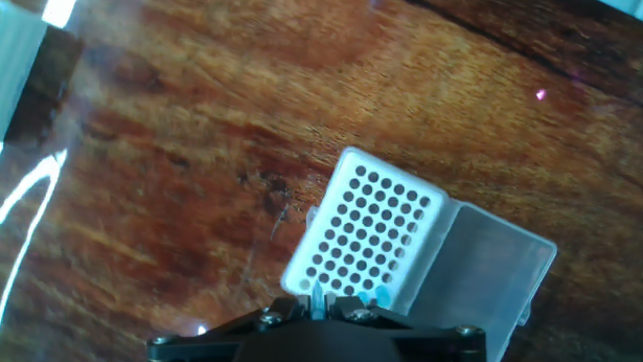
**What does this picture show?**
A gripper reaches in from the bottom edge toward an open plastic box with a white grid of round holes, on a brown wooden surface.

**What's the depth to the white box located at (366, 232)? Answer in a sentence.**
In camera coordinates, the white box located at (366, 232) has a depth of 35.1 centimetres.

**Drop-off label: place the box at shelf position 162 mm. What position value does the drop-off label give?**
162 mm

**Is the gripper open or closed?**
The gripper looks closed, or nearly so, at the bottom edge of the photo.

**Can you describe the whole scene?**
A shiny, reddish-brown wooden surface with visible grain fills most of the view. An open plastic box with a white panel of round holes and a translucent lid lies on it, with a dark gripper in front of it at the bottom edge. Bright reflections show on the left side, and pale objects are partly visible at the upper corners.

